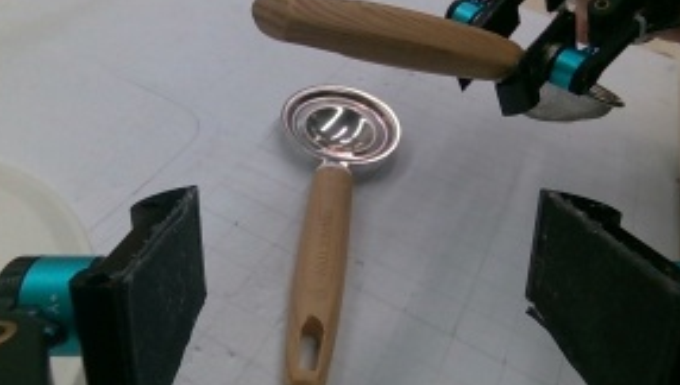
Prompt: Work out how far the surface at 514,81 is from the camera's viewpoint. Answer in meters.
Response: 0.198 m

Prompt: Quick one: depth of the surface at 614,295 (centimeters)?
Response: 7.8 cm

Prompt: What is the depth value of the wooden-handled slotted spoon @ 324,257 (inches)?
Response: 9.2 in

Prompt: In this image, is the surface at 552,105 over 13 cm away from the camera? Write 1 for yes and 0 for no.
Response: 1

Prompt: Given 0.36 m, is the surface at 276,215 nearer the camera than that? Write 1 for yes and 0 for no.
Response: 1

